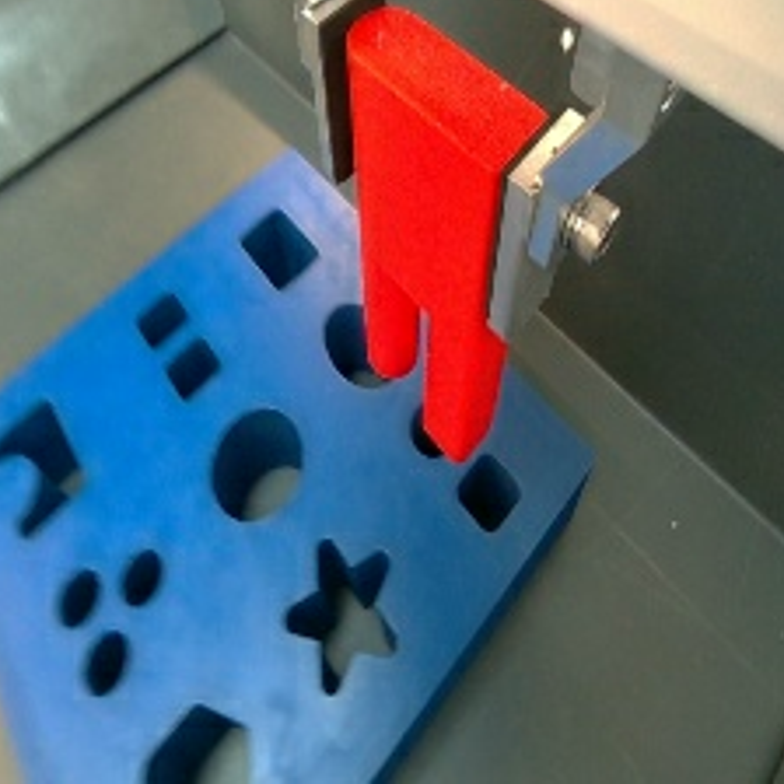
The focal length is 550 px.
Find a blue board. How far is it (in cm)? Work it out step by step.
Pixel: (145, 582)
Edge pixels: (47, 352), (418, 723)
Apparent size = √((418 - 47)² + (723 - 352)²) = 525 px
Real size ≈ 23.5 cm
Depth = focal length · real size / apparent size = 550 · 23.5 / 525 = 24.6 cm
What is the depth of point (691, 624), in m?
0.258
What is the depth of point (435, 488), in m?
0.243
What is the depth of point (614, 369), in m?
0.317
